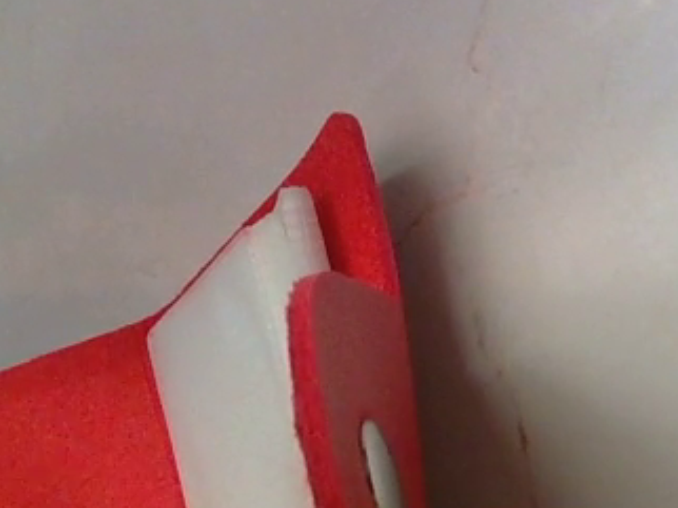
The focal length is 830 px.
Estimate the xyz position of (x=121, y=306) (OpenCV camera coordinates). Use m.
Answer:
(-0.050, 0.013, 0.196)

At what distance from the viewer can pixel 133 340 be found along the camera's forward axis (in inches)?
7.10

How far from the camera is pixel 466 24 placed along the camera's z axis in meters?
0.11

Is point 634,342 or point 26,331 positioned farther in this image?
point 26,331

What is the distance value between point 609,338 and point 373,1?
0.06m

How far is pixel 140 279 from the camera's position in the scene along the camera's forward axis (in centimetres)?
18.8

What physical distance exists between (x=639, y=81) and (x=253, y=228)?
58 millimetres

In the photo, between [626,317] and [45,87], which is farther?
[45,87]

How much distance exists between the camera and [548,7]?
0.10 meters

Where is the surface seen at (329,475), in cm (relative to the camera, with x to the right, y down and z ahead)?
(-0.1, 1.7, 6.3)

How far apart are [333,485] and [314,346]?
0.039ft

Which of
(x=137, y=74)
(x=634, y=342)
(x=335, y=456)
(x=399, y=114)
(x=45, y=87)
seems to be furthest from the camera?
(x=45, y=87)

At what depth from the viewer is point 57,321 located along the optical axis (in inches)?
8.83

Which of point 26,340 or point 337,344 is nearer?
point 337,344

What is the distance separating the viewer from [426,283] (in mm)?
119

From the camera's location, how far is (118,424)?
181 millimetres

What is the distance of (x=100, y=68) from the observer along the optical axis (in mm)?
201

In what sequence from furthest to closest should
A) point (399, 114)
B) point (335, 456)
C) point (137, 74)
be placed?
point (137, 74), point (399, 114), point (335, 456)

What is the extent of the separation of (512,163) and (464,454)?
4.0 centimetres

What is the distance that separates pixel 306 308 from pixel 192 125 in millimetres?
107

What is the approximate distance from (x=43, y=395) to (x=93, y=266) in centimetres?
3.4

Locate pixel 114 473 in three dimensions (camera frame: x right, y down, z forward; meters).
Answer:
(-0.049, 0.048, 0.180)

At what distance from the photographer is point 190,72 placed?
0.557 feet
